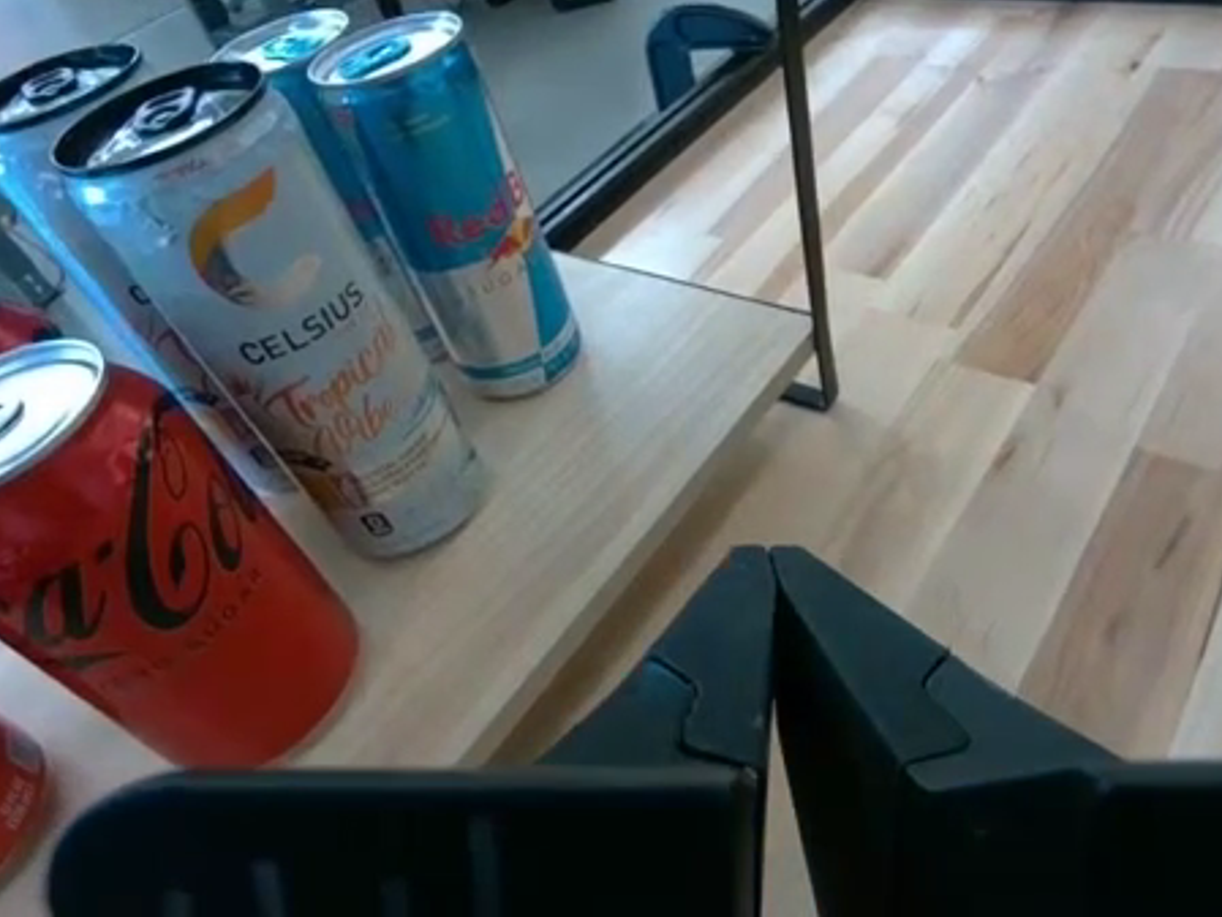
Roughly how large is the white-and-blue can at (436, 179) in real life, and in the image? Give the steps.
Real span ≈ 13.8 cm
Edge pixels: (376, 26), (521, 393)
Apparent span = √((521 - 376)² + (393 - 26)²) = 395 px
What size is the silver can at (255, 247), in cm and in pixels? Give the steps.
Real span ≈ 15.8 cm
Edge pixels: (135, 91), (464, 518)
Apparent span = √((464 - 135)² + (518 - 91)²) = 539 px
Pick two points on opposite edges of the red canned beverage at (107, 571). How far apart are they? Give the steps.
Real span ≈ 6.4 cm
Edge pixels: (41, 666), (203, 437)
Apparent span = √((203 - 41)² + (666 - 437)²) = 281 px
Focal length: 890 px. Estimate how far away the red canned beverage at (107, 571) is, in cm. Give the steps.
Depth = focal length · real span / apparent span = 890 · 6.4 / 281 = 20.3 cm
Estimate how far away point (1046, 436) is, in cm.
34.6
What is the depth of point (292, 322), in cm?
23.6
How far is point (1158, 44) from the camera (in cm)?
54.5
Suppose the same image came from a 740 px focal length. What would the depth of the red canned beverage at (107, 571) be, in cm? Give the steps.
Depth = focal length · real span / apparent span = 740 · 6.4 / 281 = 16.9 cm
